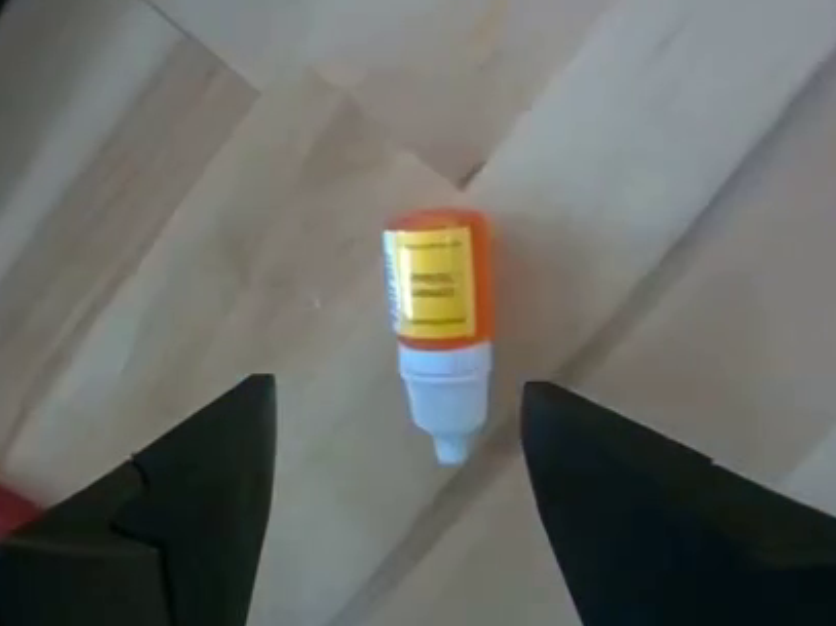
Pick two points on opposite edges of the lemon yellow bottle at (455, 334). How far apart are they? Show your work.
Real span ~ 1.8 cm
Edges: (396, 337), (491, 333)
Span in pixels = sqrt((491 - 396)**2 + (337 - 333)**2) = 95 px
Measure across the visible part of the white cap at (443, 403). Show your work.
Real span ~ 1.5 cm
Edges: (410, 404), (486, 402)
Span in pixels = sqrt((486 - 410)**2 + (404 - 402)**2) = 76 px
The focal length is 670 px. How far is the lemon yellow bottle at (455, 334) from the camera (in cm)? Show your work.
Depth = focal length * real span / span in pixels = 670 * 1.8 / 95 = 12.7 cm
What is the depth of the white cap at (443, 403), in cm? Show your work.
Depth = focal length * real span / span in pixels = 670 * 1.5 / 76 = 13.2 cm
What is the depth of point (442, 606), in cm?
14.5
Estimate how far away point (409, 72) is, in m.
0.126
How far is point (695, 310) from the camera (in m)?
0.128
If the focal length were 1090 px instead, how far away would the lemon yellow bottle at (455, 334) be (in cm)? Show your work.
Depth = focal length * real span / span in pixels = 1090 * 1.8 / 95 = 20.7 cm
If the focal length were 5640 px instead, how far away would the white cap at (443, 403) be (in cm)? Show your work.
Depth = focal length * real span / span in pixels = 5640 * 1.5 / 76 = 111.3 cm
